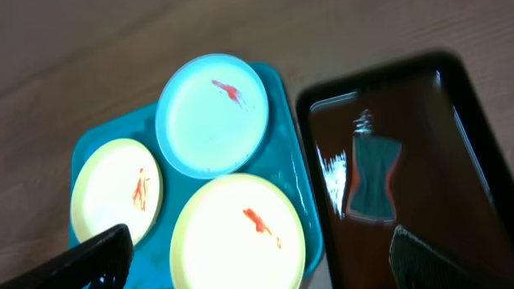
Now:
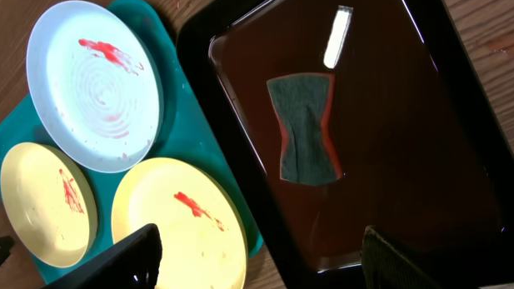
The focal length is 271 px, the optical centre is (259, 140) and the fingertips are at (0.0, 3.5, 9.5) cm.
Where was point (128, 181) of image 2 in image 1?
[207, 189]
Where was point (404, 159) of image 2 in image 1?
[446, 218]
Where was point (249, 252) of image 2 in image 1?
[305, 270]
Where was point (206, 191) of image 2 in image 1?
[275, 211]
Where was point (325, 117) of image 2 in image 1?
[390, 171]
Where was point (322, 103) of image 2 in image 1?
[392, 160]
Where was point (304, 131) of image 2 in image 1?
[377, 177]
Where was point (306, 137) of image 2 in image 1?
[378, 181]
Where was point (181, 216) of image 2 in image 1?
[243, 229]
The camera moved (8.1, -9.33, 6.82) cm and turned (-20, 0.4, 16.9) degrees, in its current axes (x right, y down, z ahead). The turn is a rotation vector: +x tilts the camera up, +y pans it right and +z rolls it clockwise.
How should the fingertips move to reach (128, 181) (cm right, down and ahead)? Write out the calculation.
Same point in image 1: (207, 189)
Lens distortion: small
Corrected for the turn = (207, 189) rotated by (20, -0.4, -16.9) degrees = (208, 108)
Shift in x = 208 - 128 = 80 px
Pixels from centre = 208 - 259 = -51 px
Depth = (focal length * move right - pixels from centre * move ahead) / shift = (271 * 8.1 - (-51) * 6.82) / 80 = (2195.1 - (-347.82)) / 80 = 2542.92 / 80 = 31.8 cm
Right of the camera: about -15.6 cm
Down from the camera: about 4.8 cm
From the fingertips = (right, down, depth) - fingertips = (-15.6, 4.8, 31.8) - (0.0, 3.5, 9.5) = (-15.6, 1.3, 22.3) cm
Between the fingers? no
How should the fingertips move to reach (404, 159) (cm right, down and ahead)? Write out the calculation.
Same point in image 1: (446, 218)
Lens distortion: small
Corrected for the turn = (446, 218) rotated by (20, -0.4, -16.9) degrees = (443, 66)
Shift in y = 66 - 159 = -93 px
Pixels from centre = 66 - 140 = -74 px
Depth = (focal length * move down - pixels from centre * move ahead) / shift = (271 * (-9.33) - (-74) * 6.82) / (-93) = (-2528.43 - (-504.68)) / (-93) = -2023.75 / (-93) = 21.8 cm
Right of the camera = (x - centre x) * depth / focal length = (404 - 259) * 21.8 / 271 = 11.7 cm
Down from the camera = (y - centre y) * depth / focal length = (159 - 140) * 21.8 / 271 = 1.5 cm
From the fingertips = (right, down, depth) - fingertips = (11.7, 1.5, 21.8) - (0.0, 3.5, 9.5) = (11.7, -2.0, 12.3) cm
Between the fingers? no
